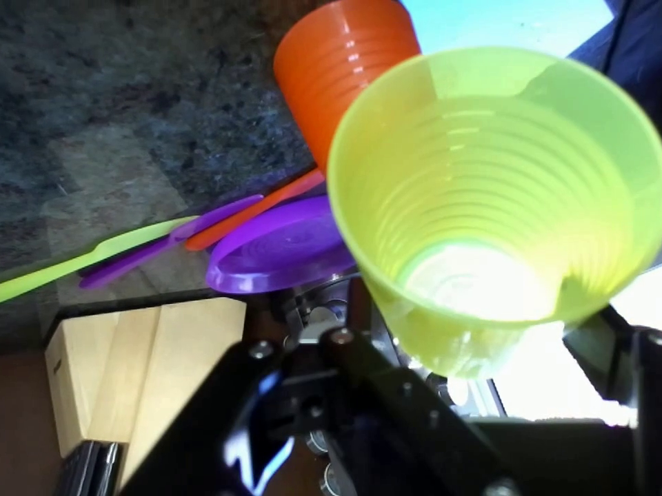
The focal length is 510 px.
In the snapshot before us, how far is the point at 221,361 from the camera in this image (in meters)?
0.114

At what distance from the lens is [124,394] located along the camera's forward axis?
0.491m

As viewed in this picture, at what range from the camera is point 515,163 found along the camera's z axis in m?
0.150

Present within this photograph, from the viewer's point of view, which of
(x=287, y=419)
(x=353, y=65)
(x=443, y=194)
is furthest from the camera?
(x=353, y=65)

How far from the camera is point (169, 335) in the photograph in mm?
535

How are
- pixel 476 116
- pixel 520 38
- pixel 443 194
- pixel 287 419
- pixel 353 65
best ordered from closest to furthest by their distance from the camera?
pixel 287 419, pixel 476 116, pixel 443 194, pixel 353 65, pixel 520 38

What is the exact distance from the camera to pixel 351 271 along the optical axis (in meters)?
0.613

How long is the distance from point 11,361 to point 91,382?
13.8 centimetres

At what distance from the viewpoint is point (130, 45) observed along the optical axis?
22.1 centimetres

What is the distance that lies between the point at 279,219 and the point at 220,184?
0.058m

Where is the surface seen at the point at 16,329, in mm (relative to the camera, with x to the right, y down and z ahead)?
(-293, 77, 500)

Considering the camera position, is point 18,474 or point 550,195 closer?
point 550,195

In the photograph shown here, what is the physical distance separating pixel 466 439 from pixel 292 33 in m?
0.209

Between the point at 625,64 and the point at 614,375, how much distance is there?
12.63 inches

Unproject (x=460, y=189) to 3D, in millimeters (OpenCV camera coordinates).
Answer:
(43, -19, 165)

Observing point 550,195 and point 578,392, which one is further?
point 578,392

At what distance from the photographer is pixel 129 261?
1.363ft

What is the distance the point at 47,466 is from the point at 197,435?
55.2 centimetres

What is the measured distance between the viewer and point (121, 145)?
0.932 feet

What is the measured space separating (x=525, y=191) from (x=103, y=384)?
452 millimetres

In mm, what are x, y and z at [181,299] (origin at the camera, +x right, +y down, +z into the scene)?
(-161, 56, 566)

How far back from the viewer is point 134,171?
12.21 inches

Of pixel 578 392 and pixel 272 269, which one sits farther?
pixel 578 392
